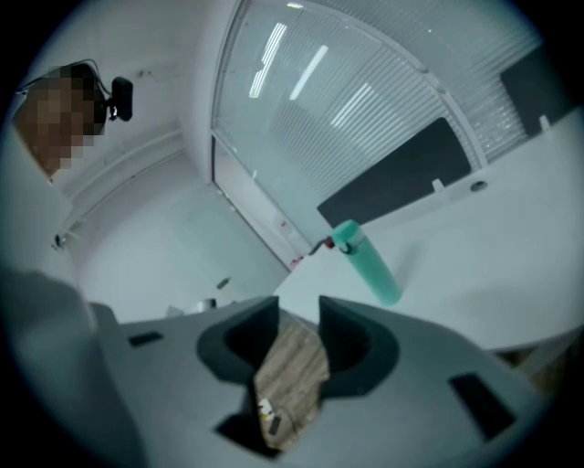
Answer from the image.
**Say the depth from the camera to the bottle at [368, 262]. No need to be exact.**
The depth is 0.25 m.

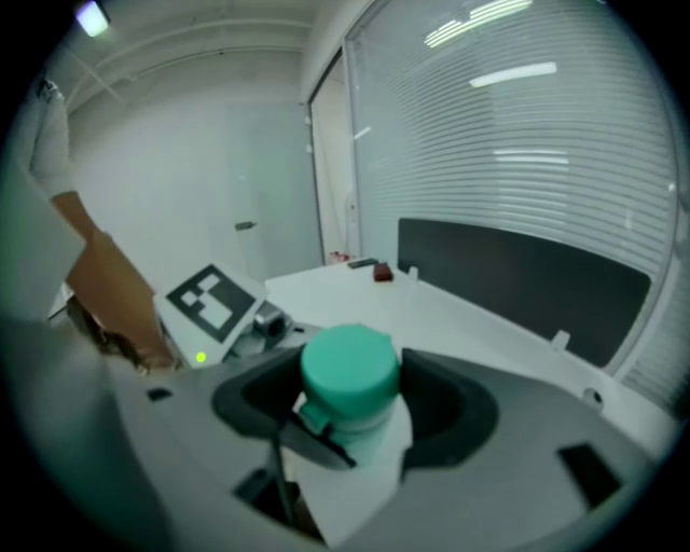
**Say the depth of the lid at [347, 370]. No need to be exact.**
The depth is 0.07 m.

